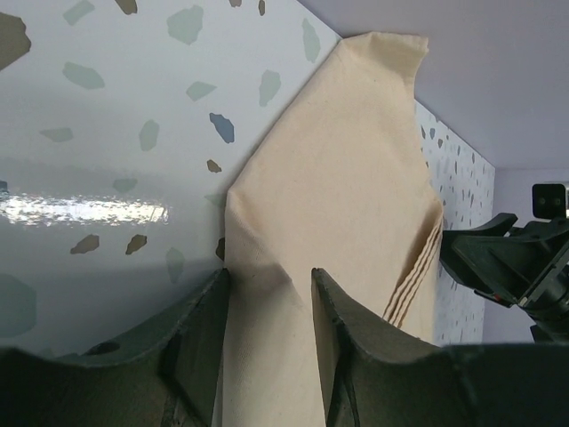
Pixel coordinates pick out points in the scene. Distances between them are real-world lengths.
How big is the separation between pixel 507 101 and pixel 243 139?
29.0 centimetres

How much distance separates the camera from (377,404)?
0.182 feet

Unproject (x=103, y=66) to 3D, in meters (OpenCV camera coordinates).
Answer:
(-0.059, -0.047, 0.108)

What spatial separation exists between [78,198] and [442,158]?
1.288 feet

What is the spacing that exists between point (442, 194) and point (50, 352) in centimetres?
41.1

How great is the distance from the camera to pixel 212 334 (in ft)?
0.355

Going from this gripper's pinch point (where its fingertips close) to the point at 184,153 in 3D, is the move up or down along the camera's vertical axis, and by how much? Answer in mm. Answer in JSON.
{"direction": "up", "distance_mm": 49}

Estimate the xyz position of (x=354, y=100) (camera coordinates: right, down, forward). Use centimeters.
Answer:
(4.1, -7.5, 22.2)

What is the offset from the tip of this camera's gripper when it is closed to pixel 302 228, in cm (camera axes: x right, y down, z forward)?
(1.5, -1.8, 4.6)

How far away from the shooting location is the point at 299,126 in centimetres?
18.5

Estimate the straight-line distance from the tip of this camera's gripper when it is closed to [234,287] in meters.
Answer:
0.019

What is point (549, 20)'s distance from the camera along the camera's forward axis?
0.641 feet

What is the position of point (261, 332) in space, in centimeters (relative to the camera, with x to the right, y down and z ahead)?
(-1.4, 5.5, 16.5)

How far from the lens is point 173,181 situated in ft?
0.429

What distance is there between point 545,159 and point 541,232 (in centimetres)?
34.3

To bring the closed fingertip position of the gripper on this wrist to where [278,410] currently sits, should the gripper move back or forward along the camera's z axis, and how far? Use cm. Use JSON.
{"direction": "forward", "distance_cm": 3.3}

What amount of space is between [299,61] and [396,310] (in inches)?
8.77

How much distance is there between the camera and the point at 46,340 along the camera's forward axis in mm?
101

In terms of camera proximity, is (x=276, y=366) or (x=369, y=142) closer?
(x=276, y=366)

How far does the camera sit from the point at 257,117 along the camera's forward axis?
0.537ft

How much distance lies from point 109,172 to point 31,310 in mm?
46

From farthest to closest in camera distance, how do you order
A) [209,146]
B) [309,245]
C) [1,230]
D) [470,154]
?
[470,154] > [309,245] > [209,146] > [1,230]

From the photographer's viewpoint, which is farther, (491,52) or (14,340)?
(491,52)

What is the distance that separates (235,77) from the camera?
0.151 meters

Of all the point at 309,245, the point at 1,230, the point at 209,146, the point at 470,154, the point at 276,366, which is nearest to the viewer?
the point at 1,230

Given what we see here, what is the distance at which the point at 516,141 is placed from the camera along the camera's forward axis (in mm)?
479

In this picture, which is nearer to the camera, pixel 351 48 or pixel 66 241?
pixel 66 241
